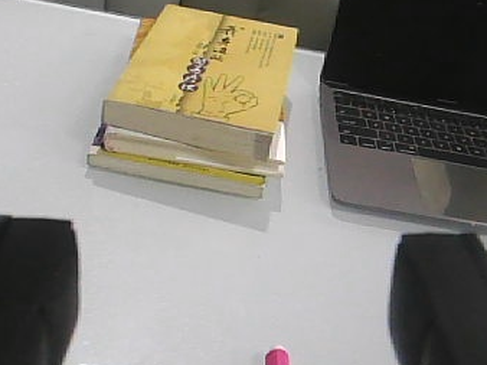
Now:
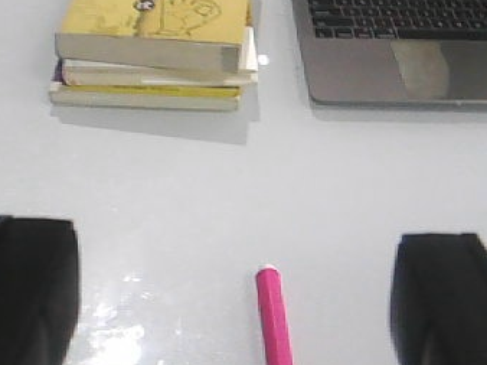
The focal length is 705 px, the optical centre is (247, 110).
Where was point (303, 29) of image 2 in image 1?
[329, 134]
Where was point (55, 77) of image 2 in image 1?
[95, 141]
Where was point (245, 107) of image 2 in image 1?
[268, 196]
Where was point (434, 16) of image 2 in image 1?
[453, 141]
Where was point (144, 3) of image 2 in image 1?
[188, 85]
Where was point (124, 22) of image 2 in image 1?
[168, 99]
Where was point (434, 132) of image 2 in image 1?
hidden
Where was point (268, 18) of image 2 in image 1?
[297, 119]
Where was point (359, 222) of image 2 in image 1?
[369, 321]
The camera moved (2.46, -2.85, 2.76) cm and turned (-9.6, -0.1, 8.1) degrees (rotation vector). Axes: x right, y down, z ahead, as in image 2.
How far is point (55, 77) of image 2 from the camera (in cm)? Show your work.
Match in image 1: (95, 141)
Lens distortion: small
Without the rotation = (95, 141) rotated by (9.6, 0.1, -8.1) degrees = (93, 44)
Disparity in x = 93 − 55 = 38 px
Pixels from centre = 93 − 247 = -154 px
Depth = (focal length × move right − pixels from centre × move ahead) ÷ disparity = (705 × 2.46 − (-154) × 2.76) ÷ 38 = (1734.3 − (-425.04)) ÷ 38 = 2159.34 ÷ 38 = 56.8 cm
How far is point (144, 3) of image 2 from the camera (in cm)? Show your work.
Match in image 1: (188, 85)
Lens distortion: small
Without the rotation = (188, 85) rotated by (9.6, 0.1, -8.1) degrees = (177, -26)
Disparity in x = 177 − 144 = 33 px
Pixels from centre = 177 − 247 = -70 px
Depth = (focal length × move right − pixels from centre × move ahead) ÷ disparity = (705 × 2.46 − (-70) × 2.76) ÷ 33 = (1734.3 − (-193.2)) ÷ 33 = 1927.5 ÷ 33 = 58.4 cm
